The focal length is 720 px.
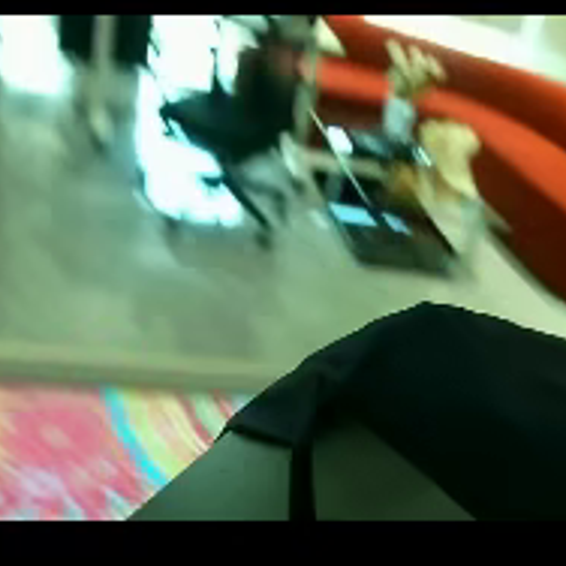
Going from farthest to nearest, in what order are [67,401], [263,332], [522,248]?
[522,248] > [263,332] > [67,401]

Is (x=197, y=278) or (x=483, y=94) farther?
(x=483, y=94)

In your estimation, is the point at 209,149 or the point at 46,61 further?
the point at 46,61

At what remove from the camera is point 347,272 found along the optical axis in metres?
1.900

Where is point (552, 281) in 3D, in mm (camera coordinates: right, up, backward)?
(789, 4, -2133)

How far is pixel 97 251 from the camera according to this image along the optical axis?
5.548 ft

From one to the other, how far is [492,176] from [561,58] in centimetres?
95.0

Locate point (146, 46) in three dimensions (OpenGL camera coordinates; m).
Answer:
(-0.443, 0.765, -2.326)

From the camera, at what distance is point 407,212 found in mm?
2318

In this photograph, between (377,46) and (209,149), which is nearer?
(209,149)

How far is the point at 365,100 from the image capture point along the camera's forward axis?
2.425 meters

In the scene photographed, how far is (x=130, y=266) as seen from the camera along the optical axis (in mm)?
1670

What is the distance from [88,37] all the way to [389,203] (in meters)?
1.131

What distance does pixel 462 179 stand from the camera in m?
2.259

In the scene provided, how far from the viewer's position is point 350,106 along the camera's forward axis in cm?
241.9

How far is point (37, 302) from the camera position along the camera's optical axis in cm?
145.7

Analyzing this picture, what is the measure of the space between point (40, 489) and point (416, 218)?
5.316 ft

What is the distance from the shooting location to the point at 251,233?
76.37 inches

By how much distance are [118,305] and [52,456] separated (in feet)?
1.797

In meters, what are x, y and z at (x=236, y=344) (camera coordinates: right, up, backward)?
(-0.097, -0.129, -1.508)

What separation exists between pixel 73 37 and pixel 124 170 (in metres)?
0.605

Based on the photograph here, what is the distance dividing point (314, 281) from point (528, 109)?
1309mm

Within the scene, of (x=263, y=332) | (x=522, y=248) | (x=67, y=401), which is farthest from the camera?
(x=522, y=248)
